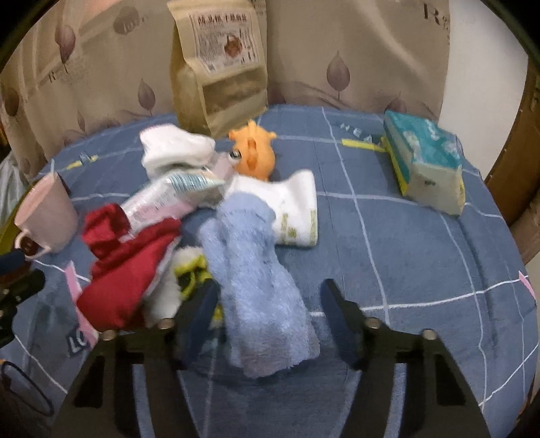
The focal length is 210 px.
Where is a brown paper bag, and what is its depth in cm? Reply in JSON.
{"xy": [219, 64], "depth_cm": 23.0}
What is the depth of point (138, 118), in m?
0.416
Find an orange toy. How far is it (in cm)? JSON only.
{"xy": [253, 153], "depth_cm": 18.8}
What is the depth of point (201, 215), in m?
0.202
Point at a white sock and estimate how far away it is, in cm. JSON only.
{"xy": [293, 209], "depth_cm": 16.5}
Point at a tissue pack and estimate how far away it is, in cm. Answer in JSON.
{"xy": [425, 161], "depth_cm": 17.3}
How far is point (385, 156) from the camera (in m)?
0.271
